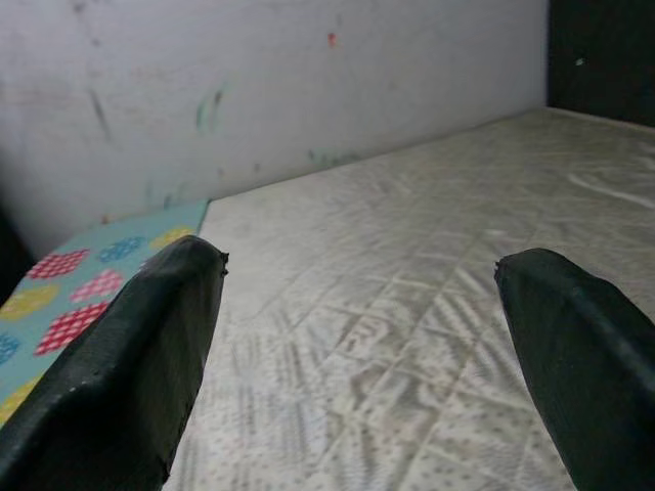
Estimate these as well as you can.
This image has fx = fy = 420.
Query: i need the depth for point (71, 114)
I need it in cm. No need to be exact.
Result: 116
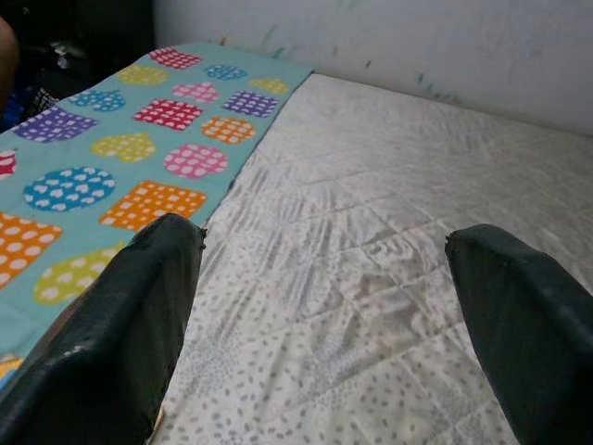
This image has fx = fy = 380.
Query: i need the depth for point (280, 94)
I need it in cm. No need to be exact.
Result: 106
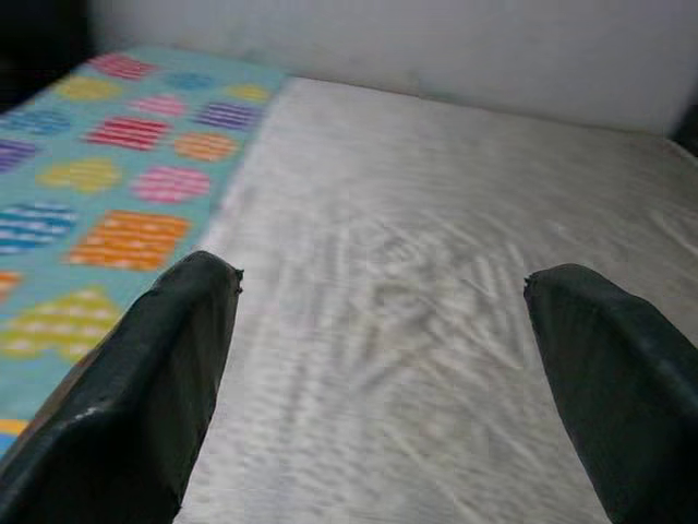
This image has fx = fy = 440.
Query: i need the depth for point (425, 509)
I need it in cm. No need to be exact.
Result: 40
